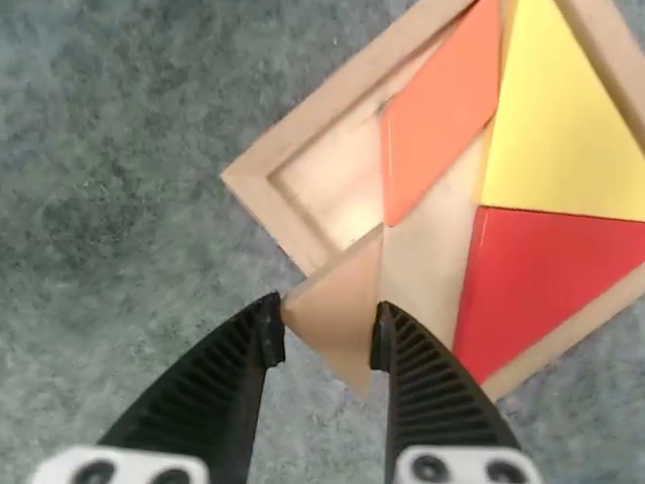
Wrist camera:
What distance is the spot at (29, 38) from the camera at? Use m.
0.132 meters

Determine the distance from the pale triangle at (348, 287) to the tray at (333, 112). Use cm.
5.3 centimeters

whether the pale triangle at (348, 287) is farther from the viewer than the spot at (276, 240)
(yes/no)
No

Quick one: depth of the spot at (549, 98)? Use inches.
5.4 inches

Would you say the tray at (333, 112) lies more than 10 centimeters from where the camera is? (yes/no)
Yes

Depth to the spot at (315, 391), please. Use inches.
6.5 inches

